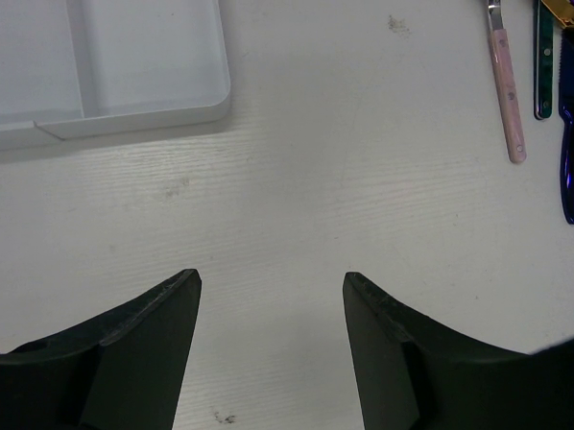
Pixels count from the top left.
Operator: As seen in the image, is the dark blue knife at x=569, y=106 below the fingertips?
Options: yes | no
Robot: no
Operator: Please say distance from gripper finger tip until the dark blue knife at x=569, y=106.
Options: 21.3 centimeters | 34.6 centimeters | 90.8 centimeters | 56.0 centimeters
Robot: 34.6 centimeters
